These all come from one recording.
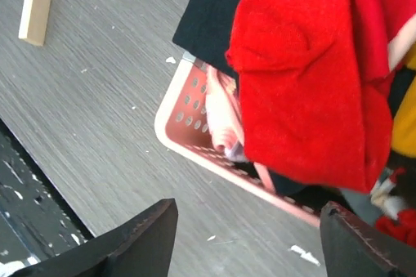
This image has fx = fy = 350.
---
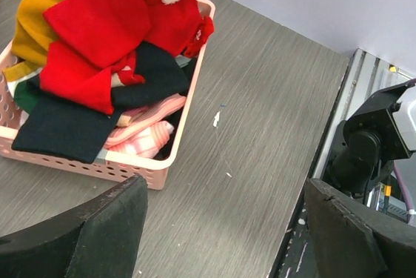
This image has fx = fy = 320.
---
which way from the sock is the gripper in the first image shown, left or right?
Left

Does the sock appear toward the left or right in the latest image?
Left

